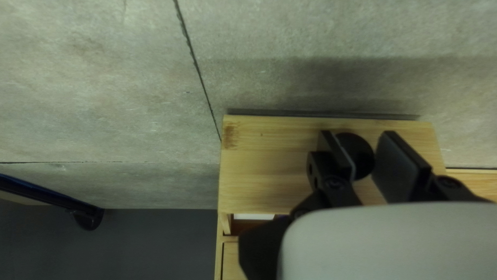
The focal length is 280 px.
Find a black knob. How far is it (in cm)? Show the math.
Location: (357, 154)
Edge pixels: (350, 132), (367, 175)
Span in pixels = √((367 − 350)² + (175 − 132)²) = 46 px
Real span ≈ 2.7 cm
Depth = focal length × real span ÷ span in pixels = 280 × 2.7 ÷ 46 = 16.4 cm
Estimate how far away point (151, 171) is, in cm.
35.4
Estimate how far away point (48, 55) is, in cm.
15.6
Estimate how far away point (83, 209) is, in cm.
54.0
